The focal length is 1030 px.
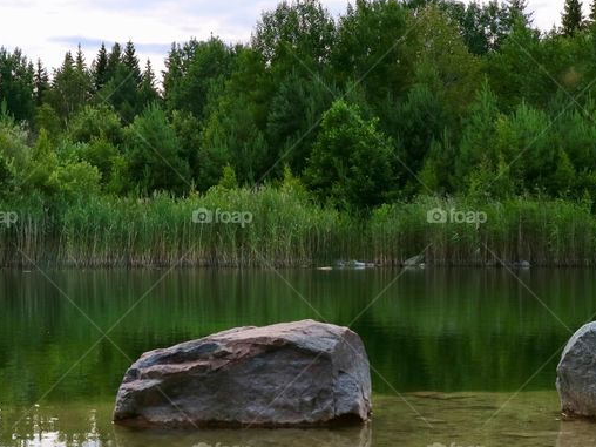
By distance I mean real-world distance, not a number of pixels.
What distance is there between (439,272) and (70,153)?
82.2ft

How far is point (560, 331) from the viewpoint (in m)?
14.5

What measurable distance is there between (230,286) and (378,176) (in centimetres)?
2510

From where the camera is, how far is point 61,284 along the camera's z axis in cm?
2508

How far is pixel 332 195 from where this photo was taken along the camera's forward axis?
46.7 metres

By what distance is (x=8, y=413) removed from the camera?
808 centimetres

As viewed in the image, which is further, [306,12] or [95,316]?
[306,12]

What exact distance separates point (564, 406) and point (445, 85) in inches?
2044

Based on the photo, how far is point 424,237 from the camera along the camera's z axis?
34487mm

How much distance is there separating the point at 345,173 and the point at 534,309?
29625mm

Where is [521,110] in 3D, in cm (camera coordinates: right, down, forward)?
(983, -498, 4681)

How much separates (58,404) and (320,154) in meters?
40.4

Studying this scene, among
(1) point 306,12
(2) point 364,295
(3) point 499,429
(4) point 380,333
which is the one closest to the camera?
(3) point 499,429

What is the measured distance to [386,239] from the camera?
34684 mm

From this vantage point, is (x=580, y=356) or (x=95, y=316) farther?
(x=95, y=316)

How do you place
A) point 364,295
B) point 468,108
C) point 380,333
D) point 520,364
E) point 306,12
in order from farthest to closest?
point 306,12 > point 468,108 > point 364,295 > point 380,333 > point 520,364

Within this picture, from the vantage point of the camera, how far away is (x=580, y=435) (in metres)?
7.61

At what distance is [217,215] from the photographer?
107ft

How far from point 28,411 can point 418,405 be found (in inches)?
129

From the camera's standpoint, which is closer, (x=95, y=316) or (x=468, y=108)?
(x=95, y=316)

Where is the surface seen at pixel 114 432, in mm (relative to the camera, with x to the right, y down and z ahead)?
(-1356, 1548, 7512)

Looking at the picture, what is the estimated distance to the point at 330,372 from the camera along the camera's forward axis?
7.99m

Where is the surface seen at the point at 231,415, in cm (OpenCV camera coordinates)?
(-51, 147, 785)
